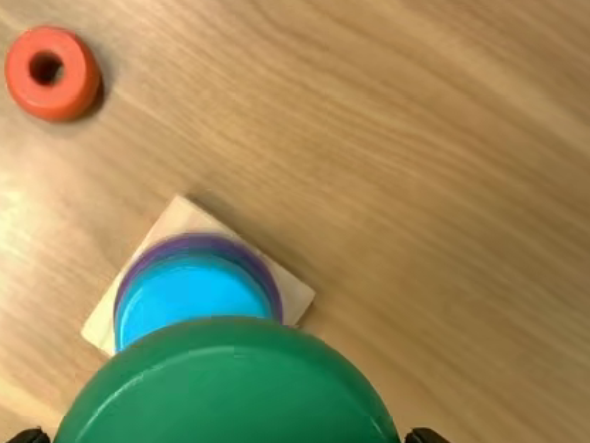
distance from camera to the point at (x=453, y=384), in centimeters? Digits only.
30.5
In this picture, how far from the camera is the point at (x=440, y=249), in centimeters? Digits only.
30.3
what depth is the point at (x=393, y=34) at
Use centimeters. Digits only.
29.7
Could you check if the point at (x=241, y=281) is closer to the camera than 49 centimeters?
Yes
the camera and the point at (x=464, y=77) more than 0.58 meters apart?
No
